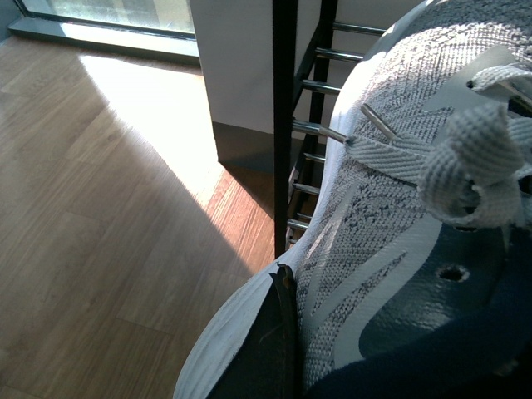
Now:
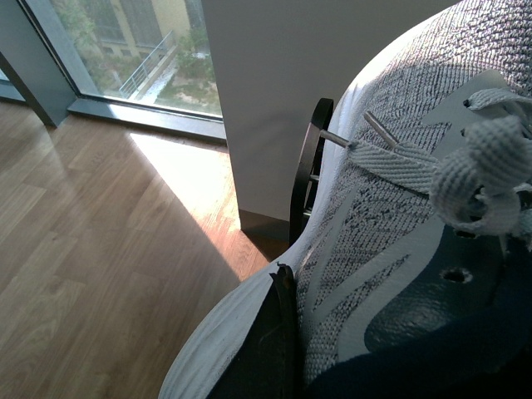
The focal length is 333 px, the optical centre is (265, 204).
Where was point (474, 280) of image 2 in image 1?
on the gripper
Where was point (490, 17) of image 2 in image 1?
out of view
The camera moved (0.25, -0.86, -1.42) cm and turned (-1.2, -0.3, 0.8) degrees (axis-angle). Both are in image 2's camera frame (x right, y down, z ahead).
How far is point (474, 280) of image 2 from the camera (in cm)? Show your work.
In image 1: it moves with the camera, so can't triangulate
Depth ≈ 6.8 cm
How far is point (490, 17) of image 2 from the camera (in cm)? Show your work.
In image 1: out of view, so can't triangulate
Depth ≈ 12.0 cm
